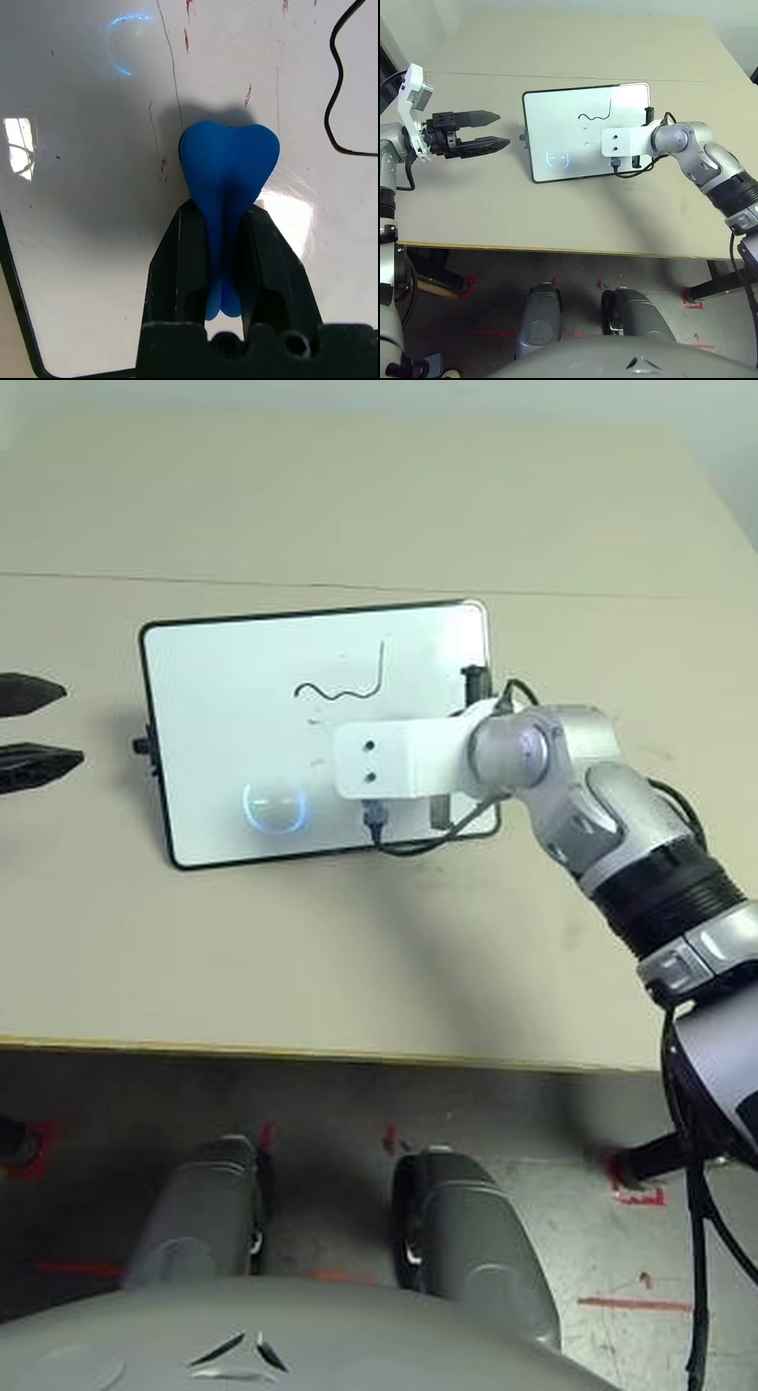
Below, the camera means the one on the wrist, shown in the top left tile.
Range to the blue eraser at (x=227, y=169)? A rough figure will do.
109 mm
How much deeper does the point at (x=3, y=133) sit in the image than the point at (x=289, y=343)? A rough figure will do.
45 mm
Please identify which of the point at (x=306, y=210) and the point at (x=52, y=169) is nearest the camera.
the point at (x=52, y=169)
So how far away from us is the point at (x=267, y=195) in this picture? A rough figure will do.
133 mm
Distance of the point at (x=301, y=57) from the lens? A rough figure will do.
117 mm
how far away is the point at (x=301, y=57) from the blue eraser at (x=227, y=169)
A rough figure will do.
53 mm
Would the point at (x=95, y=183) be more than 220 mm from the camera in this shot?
no
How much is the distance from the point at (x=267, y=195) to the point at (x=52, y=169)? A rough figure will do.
87 mm
